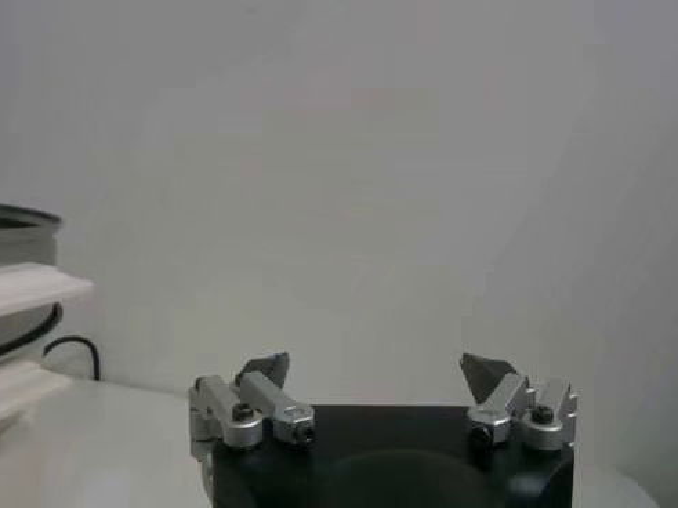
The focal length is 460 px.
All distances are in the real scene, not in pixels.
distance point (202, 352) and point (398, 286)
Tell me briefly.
Straight-line distance, point (202, 352) to point (398, 286): 25.2 centimetres.
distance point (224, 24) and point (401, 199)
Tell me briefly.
Straight-line distance, point (224, 24) to point (401, 199): 29.1 centimetres.
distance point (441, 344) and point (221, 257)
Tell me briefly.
Straight-line distance, point (441, 344) to point (221, 257): 27.6 centimetres.
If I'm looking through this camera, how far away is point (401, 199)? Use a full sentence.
Along the camera's viewing axis, point (401, 199) is 50.8 centimetres out.
